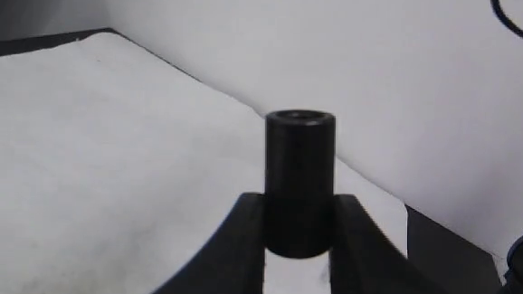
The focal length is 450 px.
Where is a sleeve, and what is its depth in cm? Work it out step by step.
Pixel: (300, 165)
Edges: (299, 110), (299, 259)
Size in pixels = 259 − 110 = 149 px
Actual size ≈ 3.6 cm
Depth = focal length × actual size ÷ size in pixels = 450 × 3.6 ÷ 149 = 10.9 cm
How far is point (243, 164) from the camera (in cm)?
62.2
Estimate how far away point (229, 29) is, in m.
0.747
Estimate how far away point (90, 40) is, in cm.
73.7
